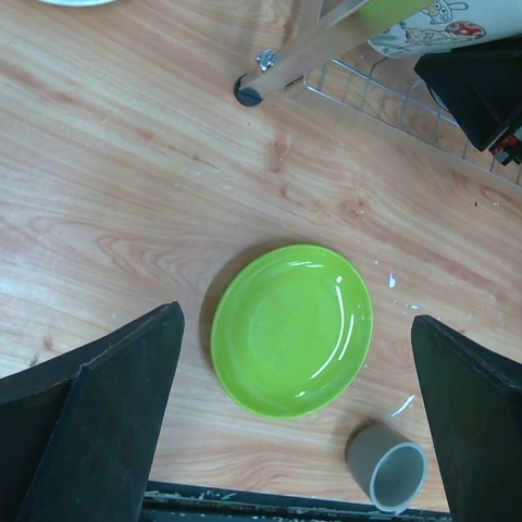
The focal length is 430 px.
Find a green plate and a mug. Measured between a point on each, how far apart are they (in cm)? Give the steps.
Green plate: pixel (291, 334), depth ≈ 36.9 cm
Mug: pixel (448, 24), depth ≈ 24.8 cm
Gap across the image ≈ 22.3 cm
Depth gap = 36.9 - 24.8 = 12.1 cm
Distance = √(gap across the image² + depth gap²) = √(22.3² + 12.1²) = 25.4 cm
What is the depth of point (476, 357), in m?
0.10
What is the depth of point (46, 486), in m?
0.07
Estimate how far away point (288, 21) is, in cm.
33.6
